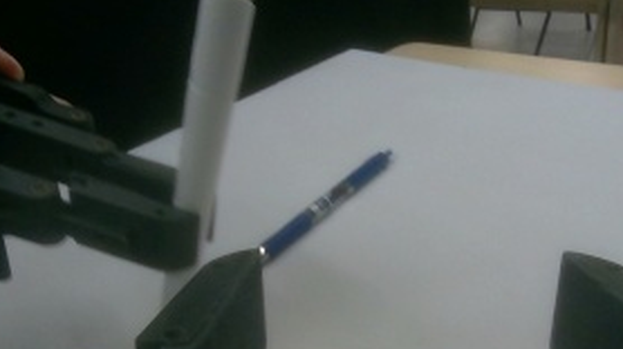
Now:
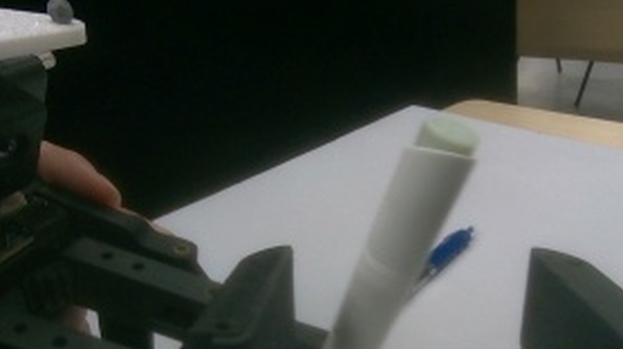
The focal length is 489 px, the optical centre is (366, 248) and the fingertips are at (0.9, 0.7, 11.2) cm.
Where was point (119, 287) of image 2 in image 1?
[22, 140]
